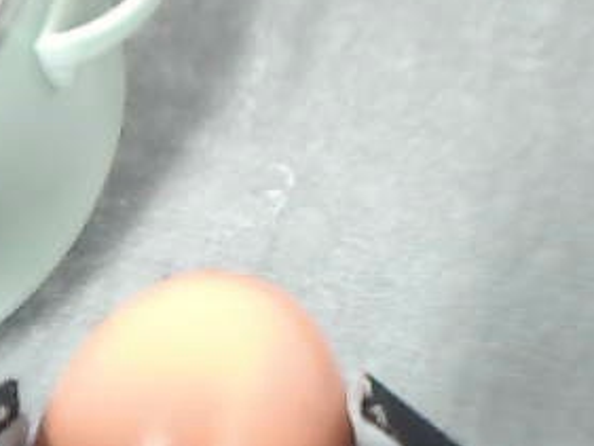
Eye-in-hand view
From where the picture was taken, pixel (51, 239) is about 13.4 inches away.
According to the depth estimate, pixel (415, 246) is 15.1 inches from the camera.
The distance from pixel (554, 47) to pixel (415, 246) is 4.4 inches.
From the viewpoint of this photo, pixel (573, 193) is 15.5 inches away.
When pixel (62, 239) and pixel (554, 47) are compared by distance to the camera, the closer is pixel (62, 239).
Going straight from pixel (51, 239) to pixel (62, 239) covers 0.3 inches.
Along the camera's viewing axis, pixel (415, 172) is 15.7 inches out.
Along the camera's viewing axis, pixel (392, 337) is 14.5 inches out.
